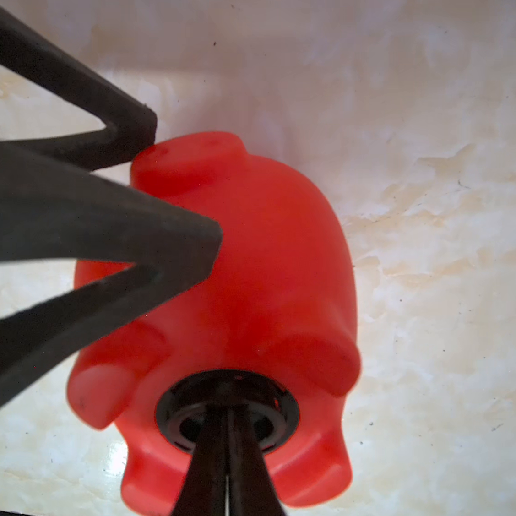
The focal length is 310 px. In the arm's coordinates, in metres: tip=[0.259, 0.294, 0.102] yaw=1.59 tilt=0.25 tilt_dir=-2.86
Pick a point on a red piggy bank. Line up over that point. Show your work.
Red piggy bank: pixel (266, 318)
Going straight down, the gripper lands at: (238, 296)
Error right in the image ≈ 0.010 m
Error up in the image ≈ 0.037 m (measured parallel to the ground, though from here the point appears below the landing spot)
Image right, in the arm's axes = (cos(yaw), sin(yaw)) = (cos(1.59), sin(1.59)) = (-0.019, 1.000)
Image up, in the arm's axes = (-sin(yaw), cos(yaw)) = (-1.000, -0.019)
Move = error right · image right + error up · image up = 0.010 · (-0.019, 1.000) + 0.037 · (-1.000, -0.019) = (-0.037, 0.009) m
New position = tip + move = (0.259, 0.294) + (-0.037, 0.009) = (0.222, 0.303) m
Length of the move = √((-0.037)² + 0.009²) = 0.038 m
Lined up to begin with (within 0.02 m)? 0.038 ≥ 0.02, so no
